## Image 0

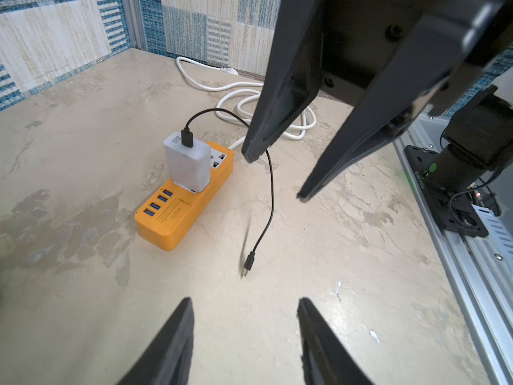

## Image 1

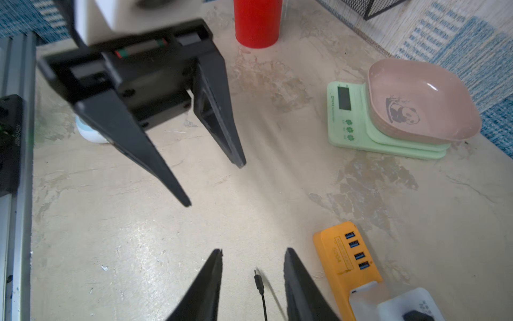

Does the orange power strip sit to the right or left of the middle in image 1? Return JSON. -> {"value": "right"}
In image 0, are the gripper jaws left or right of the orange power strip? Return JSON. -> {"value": "right"}
